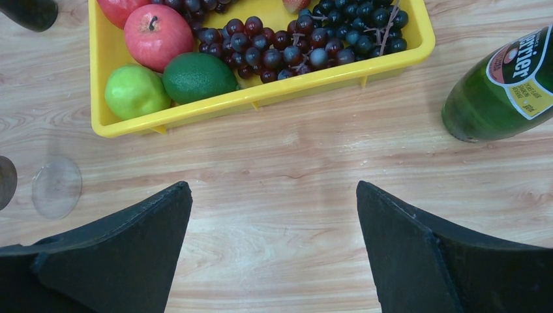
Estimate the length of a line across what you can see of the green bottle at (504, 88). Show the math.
Actual size ≈ 6.4 cm
Opposite edges: (489, 55), (524, 130)
Size in the image = sqrt((524 - 489)^2 + (130 - 55)^2) = 83 px
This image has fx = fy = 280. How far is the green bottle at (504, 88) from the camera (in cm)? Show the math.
Distance = focal length * actual size / size in the image = 280 * 6.4 / 83 = 21.6 cm
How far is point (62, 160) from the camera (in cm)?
39.6
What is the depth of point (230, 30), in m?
0.313
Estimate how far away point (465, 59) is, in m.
0.305
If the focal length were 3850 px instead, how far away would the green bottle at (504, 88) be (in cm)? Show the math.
Distance = focal length * actual size / size in the image = 3850 * 6.4 / 83 = 296.9 cm
